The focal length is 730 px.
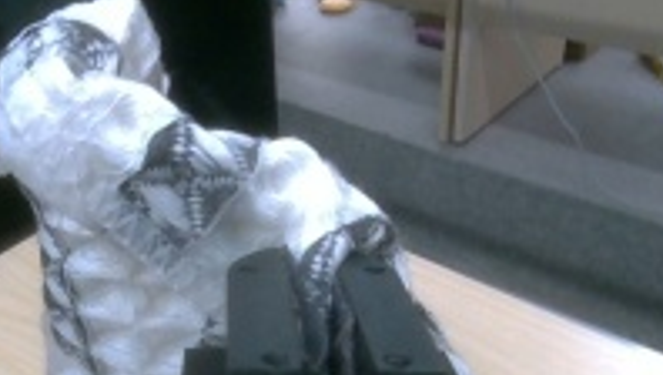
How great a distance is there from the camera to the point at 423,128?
196.4 centimetres

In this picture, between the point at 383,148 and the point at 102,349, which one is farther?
the point at 383,148

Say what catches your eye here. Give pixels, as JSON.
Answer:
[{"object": "patterned cloth", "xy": [149, 209]}]

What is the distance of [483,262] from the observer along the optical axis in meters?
1.523

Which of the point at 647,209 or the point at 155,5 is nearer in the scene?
the point at 155,5

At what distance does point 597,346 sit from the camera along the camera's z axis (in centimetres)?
49.0

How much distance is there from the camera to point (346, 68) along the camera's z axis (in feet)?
7.520

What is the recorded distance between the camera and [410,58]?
2314 mm

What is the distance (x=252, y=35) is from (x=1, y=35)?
4.610ft

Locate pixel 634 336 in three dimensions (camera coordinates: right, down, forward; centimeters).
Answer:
(52.9, 26.6, 134.0)

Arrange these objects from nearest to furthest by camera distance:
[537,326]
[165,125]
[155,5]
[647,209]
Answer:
[165,125] → [537,326] → [155,5] → [647,209]

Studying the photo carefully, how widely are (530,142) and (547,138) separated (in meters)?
0.042

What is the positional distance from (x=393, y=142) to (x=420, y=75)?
369 mm

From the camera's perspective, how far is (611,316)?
1384 mm

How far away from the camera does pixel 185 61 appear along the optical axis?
5.295 ft

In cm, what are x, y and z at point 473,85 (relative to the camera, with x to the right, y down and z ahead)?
(33.4, -24.1, 184.0)

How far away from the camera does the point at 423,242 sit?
1.590m

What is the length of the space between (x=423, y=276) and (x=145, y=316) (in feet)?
1.491
